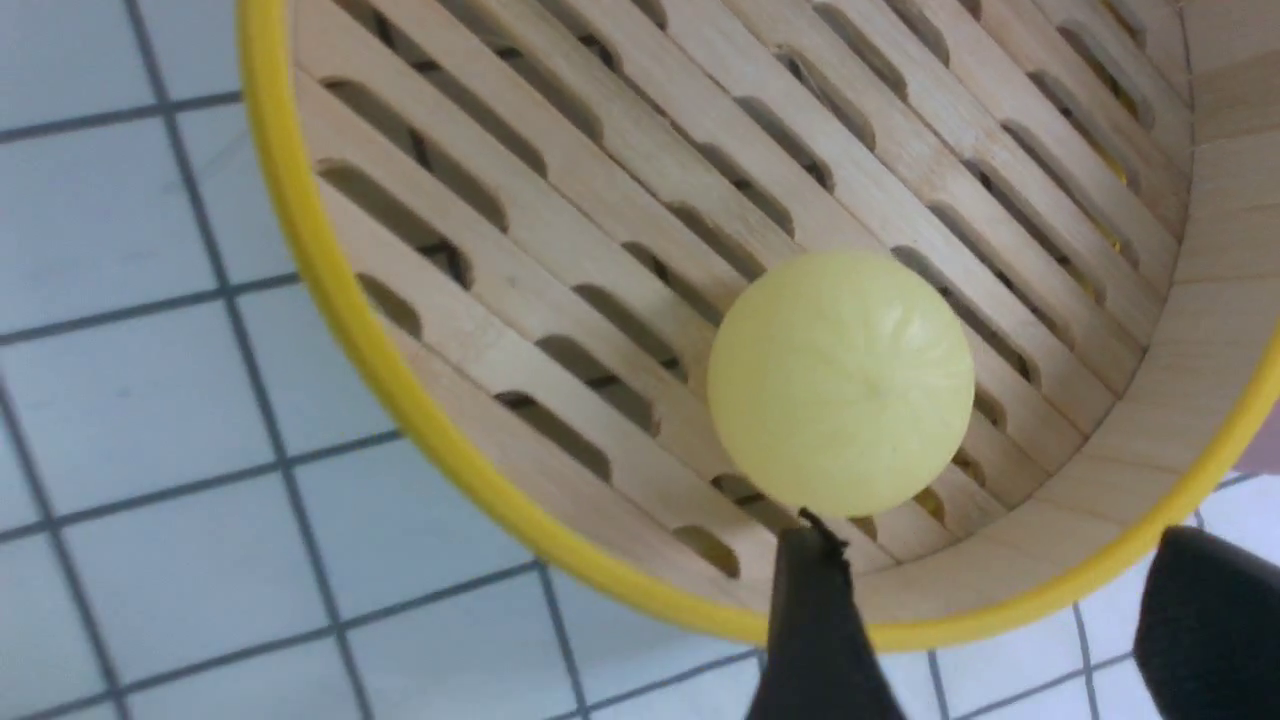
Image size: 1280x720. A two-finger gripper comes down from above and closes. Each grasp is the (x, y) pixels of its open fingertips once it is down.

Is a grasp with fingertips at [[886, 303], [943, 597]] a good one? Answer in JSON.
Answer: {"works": false, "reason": "finger_hits_object"}

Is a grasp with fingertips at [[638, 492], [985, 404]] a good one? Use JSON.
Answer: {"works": true}

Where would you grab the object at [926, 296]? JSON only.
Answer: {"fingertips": [[786, 215], [835, 564]]}

